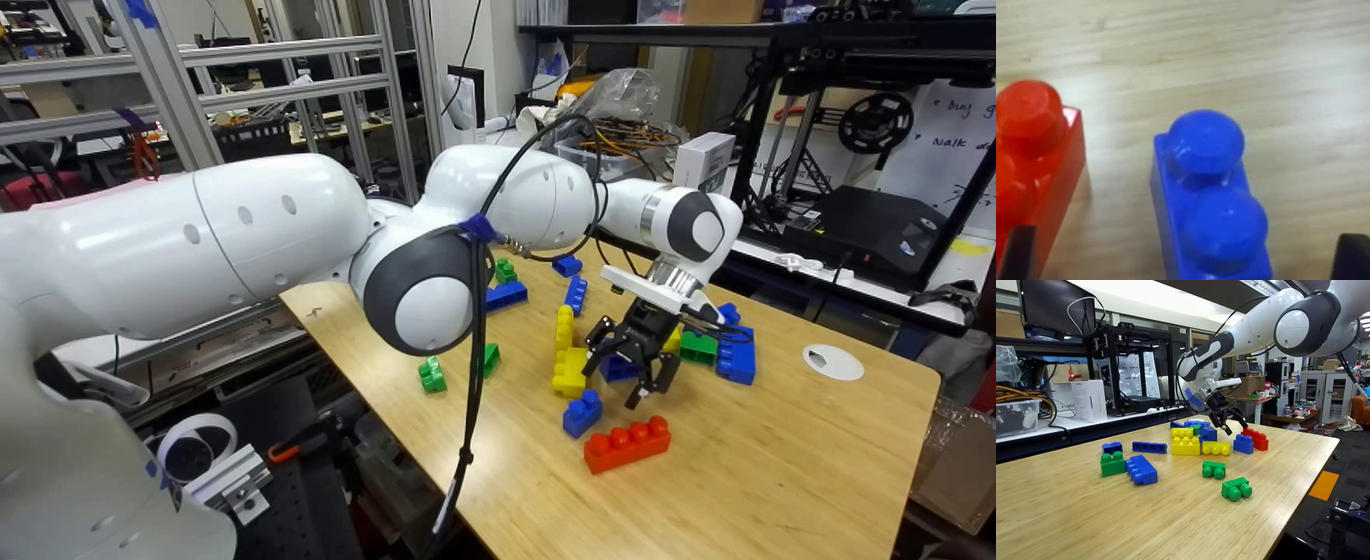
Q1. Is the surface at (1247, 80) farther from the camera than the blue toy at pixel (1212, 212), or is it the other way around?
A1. The surface at (1247, 80).

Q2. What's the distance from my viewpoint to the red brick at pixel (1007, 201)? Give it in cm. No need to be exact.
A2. 16 cm.

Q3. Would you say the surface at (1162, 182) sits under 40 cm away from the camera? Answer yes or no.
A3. Yes.

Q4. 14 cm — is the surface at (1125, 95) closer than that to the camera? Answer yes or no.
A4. No.

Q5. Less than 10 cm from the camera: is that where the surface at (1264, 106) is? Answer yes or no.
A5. No.

